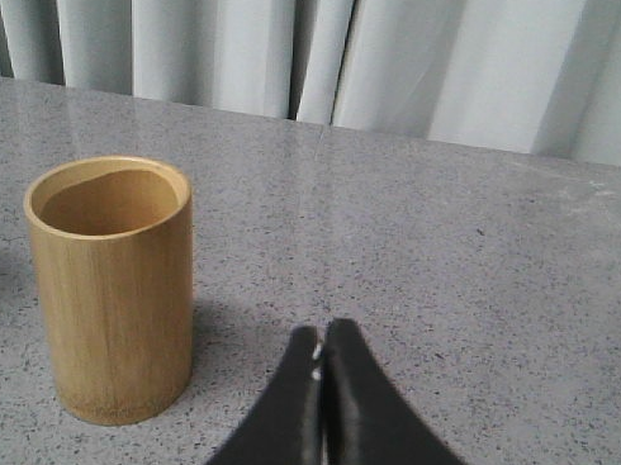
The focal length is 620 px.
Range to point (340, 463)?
3.4 in
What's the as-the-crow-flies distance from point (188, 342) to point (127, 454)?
2.6 in
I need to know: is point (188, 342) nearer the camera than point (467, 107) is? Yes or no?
yes
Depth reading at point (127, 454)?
13.5 in
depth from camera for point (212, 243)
20.1 in
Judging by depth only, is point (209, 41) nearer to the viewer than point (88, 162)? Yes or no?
no
